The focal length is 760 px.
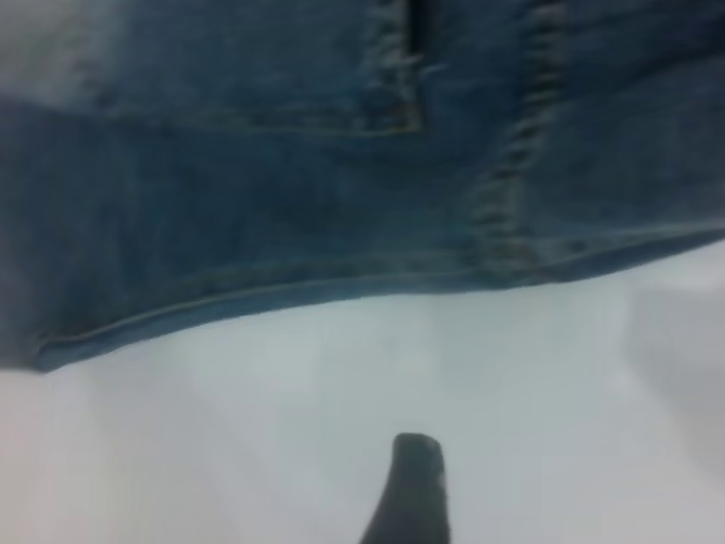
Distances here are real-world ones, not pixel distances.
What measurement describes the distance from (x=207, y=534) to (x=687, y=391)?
0.21 m

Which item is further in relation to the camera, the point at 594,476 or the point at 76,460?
the point at 76,460

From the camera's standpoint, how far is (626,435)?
244 millimetres

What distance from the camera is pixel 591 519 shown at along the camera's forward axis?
25.3 cm

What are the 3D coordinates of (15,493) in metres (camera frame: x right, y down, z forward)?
(-0.183, 0.117, 0.404)

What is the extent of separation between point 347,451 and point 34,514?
0.660 ft

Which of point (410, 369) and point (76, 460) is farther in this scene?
point (76, 460)

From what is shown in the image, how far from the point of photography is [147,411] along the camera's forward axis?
0.35 m

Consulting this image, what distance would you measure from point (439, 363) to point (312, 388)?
0.06 m

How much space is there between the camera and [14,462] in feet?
1.32

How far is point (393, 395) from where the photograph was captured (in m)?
0.28

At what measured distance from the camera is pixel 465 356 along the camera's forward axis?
269mm

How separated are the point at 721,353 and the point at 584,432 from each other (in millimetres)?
49

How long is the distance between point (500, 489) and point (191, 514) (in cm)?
14.9

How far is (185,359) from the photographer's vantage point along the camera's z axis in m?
0.33

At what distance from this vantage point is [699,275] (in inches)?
9.07

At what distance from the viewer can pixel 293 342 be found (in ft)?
1.00

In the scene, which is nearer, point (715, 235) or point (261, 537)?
point (715, 235)

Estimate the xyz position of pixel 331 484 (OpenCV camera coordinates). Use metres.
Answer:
(-0.012, 0.085, 0.303)

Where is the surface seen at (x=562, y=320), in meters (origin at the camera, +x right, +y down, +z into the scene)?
(0.065, 0.016, 0.251)

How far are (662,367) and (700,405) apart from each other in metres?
0.01
